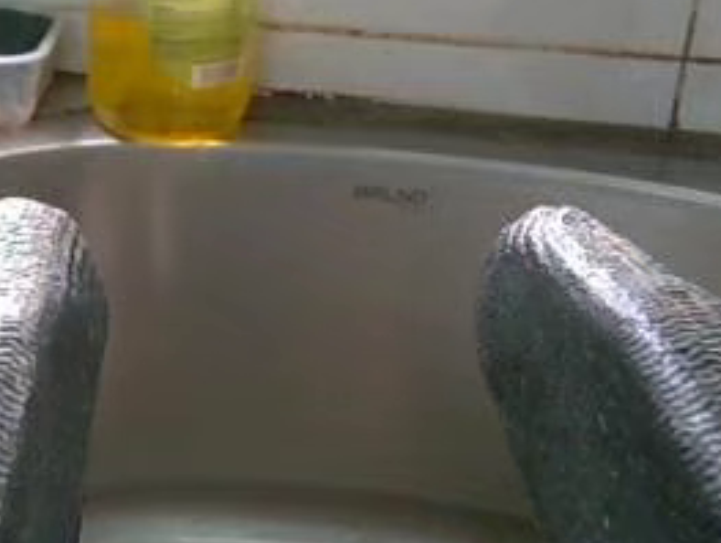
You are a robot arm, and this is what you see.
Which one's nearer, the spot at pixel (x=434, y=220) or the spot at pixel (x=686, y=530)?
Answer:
the spot at pixel (x=686, y=530)
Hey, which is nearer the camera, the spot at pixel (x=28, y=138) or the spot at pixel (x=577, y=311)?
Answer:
the spot at pixel (x=577, y=311)
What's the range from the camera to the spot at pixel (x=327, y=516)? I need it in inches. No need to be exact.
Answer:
21in
